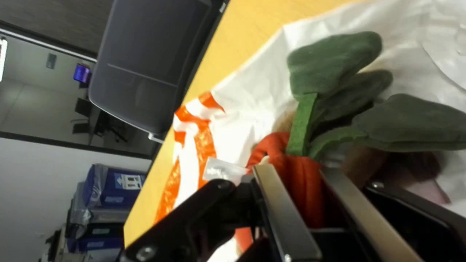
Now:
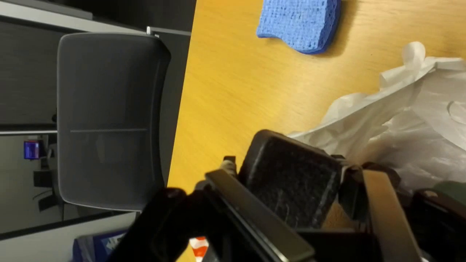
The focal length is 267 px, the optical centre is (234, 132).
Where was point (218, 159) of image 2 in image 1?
hidden
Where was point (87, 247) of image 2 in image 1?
[100, 174]
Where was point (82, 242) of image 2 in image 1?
[98, 169]
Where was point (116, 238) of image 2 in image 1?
[127, 177]
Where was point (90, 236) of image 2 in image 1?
[106, 167]
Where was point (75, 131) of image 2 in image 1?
[118, 44]
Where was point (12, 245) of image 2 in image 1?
[42, 150]
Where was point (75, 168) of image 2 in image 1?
[108, 77]
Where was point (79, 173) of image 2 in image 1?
[110, 82]
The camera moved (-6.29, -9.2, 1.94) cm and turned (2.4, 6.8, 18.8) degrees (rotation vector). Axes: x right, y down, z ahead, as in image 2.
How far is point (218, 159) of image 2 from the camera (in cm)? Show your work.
In image 1: hidden, so can't triangulate
Depth by eye: about 48.4 cm
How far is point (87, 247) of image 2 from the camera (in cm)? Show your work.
In image 1: (100, 174)
Lens distortion: small
Corrected for the turn = (100, 174) rotated by (-2.4, -6.8, -18.8) degrees = (81, 238)
Shift in y = 238 - 247 = -9 px, too small to triangulate
Depth by eye: about 349.6 cm
